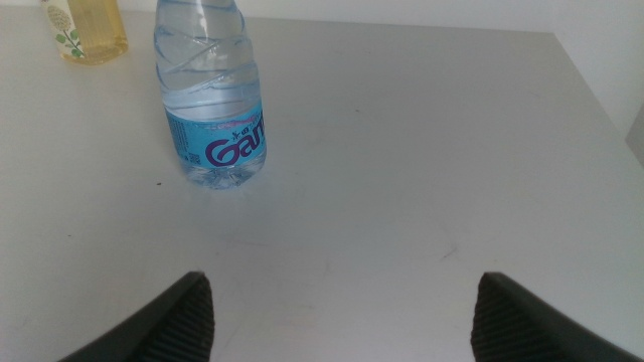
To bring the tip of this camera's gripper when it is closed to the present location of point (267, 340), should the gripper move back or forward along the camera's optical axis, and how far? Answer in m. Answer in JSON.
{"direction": "forward", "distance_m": 0.129}

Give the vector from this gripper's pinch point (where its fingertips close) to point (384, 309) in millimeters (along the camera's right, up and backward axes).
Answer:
(30, -43, -145)

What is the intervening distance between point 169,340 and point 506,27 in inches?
23.88

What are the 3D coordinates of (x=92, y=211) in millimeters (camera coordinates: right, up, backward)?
(-162, -22, -322)

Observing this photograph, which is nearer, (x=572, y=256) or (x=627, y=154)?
(x=572, y=256)

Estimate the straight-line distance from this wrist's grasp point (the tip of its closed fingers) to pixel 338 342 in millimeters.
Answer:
140

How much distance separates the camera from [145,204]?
0.328 m

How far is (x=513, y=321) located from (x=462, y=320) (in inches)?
6.88

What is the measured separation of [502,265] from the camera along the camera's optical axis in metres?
0.290

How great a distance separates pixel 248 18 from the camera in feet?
1.999

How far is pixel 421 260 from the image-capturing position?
292mm

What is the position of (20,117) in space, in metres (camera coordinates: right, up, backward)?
(-0.274, 0.058, -0.415)

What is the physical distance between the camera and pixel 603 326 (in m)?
0.257

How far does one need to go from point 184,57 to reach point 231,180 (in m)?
0.096

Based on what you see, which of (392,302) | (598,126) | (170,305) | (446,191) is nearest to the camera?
(170,305)

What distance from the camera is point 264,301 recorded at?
0.267m

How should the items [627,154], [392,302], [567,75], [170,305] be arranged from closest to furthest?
[170,305] < [392,302] < [627,154] < [567,75]

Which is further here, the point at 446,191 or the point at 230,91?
the point at 446,191

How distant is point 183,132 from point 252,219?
0.075m

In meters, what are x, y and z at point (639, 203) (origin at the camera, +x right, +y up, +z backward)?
(0.234, -0.017, -0.337)

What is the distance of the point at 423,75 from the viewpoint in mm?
490

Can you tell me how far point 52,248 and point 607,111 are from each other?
0.686 meters

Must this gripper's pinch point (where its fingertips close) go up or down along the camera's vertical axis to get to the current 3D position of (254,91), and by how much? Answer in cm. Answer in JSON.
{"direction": "up", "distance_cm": 9.2}

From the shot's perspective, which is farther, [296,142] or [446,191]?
[296,142]

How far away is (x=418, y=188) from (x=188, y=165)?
0.558 feet

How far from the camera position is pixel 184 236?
30.5 centimetres

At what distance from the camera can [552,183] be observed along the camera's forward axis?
353 millimetres
